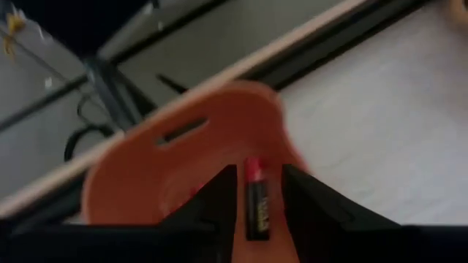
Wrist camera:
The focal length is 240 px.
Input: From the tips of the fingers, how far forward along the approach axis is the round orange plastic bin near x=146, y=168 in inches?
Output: About 0.9 in
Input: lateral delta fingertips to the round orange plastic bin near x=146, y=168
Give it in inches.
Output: Left 2.4 in
